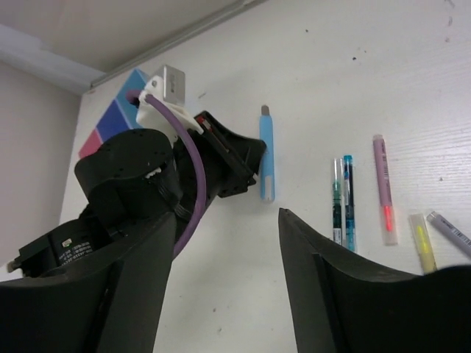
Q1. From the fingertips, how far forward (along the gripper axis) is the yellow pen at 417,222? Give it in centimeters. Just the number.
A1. 6.8

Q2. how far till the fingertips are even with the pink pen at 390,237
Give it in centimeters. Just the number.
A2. 6.5

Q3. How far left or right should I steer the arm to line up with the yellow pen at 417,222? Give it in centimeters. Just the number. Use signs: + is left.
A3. -18.4

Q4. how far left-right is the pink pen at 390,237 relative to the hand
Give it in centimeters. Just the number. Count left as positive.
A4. -16.5

